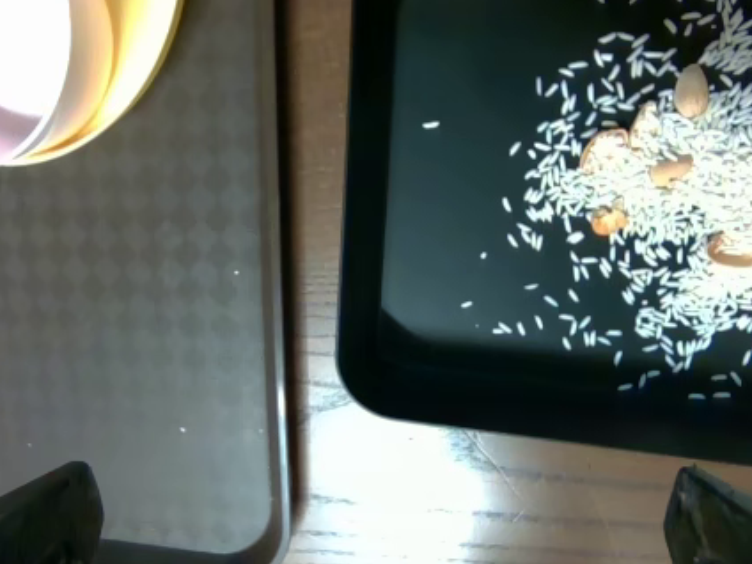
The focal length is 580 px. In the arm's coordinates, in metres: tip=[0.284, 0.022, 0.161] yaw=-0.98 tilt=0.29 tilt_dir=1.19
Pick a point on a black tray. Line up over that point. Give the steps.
Black tray: pixel (454, 45)
Going straight down, the gripper lands at: (441, 312)
Gap right in the image ~ 0.003 m
Gap up in the image ~ 0.112 m
Image right, in the arm's axes = (cos(yaw), sin(yaw)) = (cos(-0.98), sin(-0.98)) = (0.557, -0.830)
Image up, in the arm's axes = (-sin(yaw), cos(yaw)) = (0.830, 0.557)
Move = gap right * image right + gap up * image up = 0.003 * (0.557, -0.830) + 0.112 * (0.830, 0.557) = (0.095, 0.060) m
Goal = tip + move = (0.284, 0.022) + (0.095, 0.060) = (0.379, 0.082) m
Distance to move = sqrt(0.095**2 + 0.060**2) = 0.112 m
Already lined up (within 0.02 m)? 0.112 >= 0.02, so no
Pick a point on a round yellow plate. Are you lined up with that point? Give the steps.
Round yellow plate: pixel (139, 39)
Going straight down, the gripper lands at: (441, 312)
Gap right in the image ~ -0.125 m
Gap up in the image ~ 0.115 m
Image right, in the arm's axes = (cos(yaw), sin(yaw)) = (cos(-0.98), sin(-0.98)) = (0.557, -0.830)
Image up, in the arm's axes = (-sin(yaw), cos(yaw)) = (0.830, 0.557)
Move = gap right * image right + gap up * image up = -0.125 * (0.557, -0.830) + 0.115 * (0.830, 0.557) = (0.026, 0.168) m
Goal = tip + move = (0.284, 0.022) + (0.026, 0.168) = (0.310, 0.190) m
Distance to move = sqrt(0.026**2 + 0.168**2) = 0.170 m
Lined up (within 0.02 m)? 0.170 >= 0.02, so no
